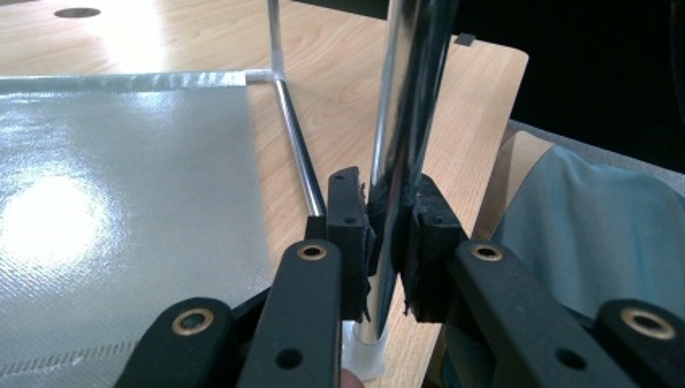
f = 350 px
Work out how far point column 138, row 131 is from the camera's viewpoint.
Point column 138, row 131 sits about 24.0 centimetres away.
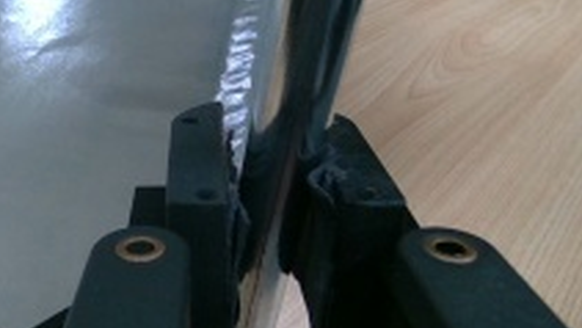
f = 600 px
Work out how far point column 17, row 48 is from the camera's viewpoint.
Point column 17, row 48 sits about 27.6 centimetres away.
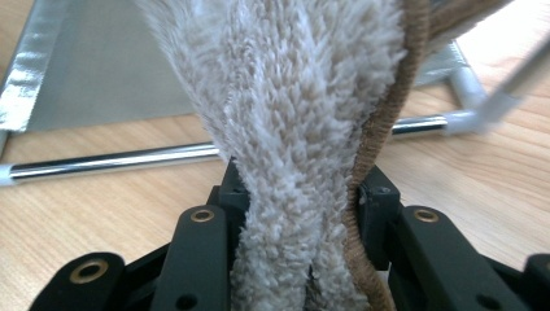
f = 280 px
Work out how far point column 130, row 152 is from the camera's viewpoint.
Point column 130, row 152 sits about 15.4 centimetres away.
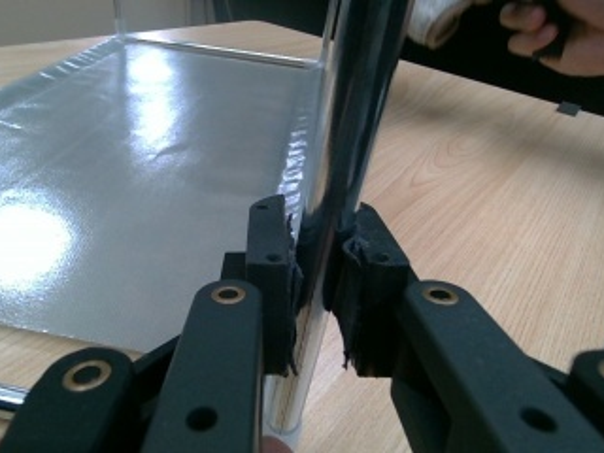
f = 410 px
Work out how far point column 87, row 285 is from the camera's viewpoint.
Point column 87, row 285 sits about 17.9 centimetres away.
